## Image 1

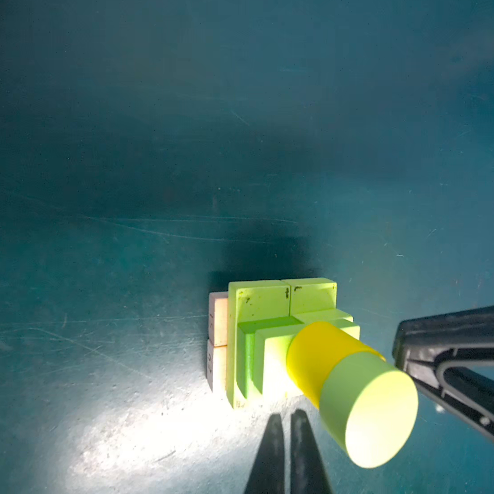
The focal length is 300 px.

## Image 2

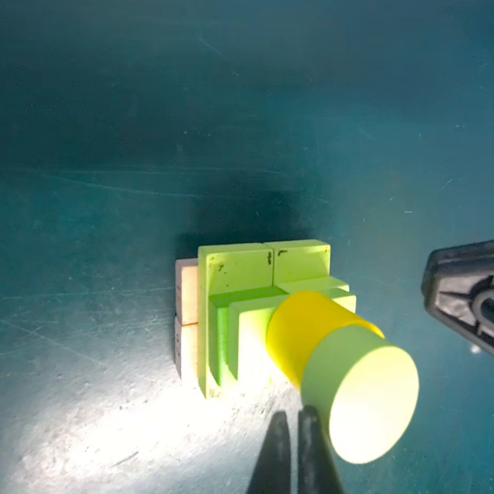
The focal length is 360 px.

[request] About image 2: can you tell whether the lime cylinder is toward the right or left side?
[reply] Right
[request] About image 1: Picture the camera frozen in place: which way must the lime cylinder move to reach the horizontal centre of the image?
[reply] Left
